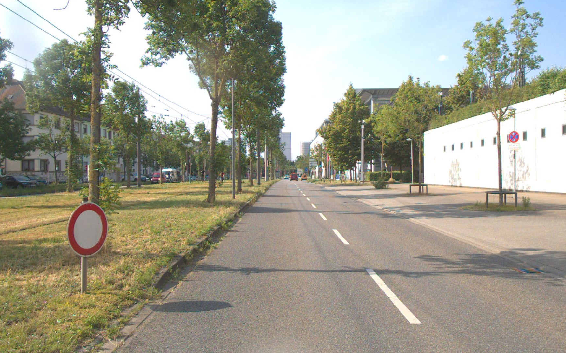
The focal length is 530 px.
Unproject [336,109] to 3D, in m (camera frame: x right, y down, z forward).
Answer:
(6.67, -7.94, 65.12)

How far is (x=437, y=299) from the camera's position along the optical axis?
21.3 feet

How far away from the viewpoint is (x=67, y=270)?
711 centimetres

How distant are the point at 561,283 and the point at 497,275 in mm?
884

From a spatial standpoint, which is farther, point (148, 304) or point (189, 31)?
point (189, 31)

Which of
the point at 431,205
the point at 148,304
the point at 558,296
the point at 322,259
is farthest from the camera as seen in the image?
the point at 431,205

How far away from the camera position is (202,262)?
8943 millimetres

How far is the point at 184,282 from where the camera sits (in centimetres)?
737

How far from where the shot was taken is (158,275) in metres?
7.14

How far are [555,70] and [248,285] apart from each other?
29222 millimetres

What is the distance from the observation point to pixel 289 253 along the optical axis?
9.88m

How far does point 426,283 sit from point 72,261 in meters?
5.11

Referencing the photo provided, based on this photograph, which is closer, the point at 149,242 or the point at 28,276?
the point at 28,276

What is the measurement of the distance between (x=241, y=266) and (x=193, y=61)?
13823 millimetres

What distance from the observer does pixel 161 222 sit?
13767 millimetres

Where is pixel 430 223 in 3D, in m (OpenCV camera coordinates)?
(4.56, 1.39, 16.13)

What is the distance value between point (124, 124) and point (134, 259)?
3909 centimetres

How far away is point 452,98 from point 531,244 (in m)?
55.6

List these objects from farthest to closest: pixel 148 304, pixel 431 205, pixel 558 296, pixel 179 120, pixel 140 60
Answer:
pixel 179 120, pixel 431 205, pixel 140 60, pixel 558 296, pixel 148 304

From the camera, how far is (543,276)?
8127 mm

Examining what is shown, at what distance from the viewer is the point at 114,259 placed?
804 cm

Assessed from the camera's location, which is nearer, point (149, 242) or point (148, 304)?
point (148, 304)

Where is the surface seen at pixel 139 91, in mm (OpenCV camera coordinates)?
(-13012, -7318, 47994)
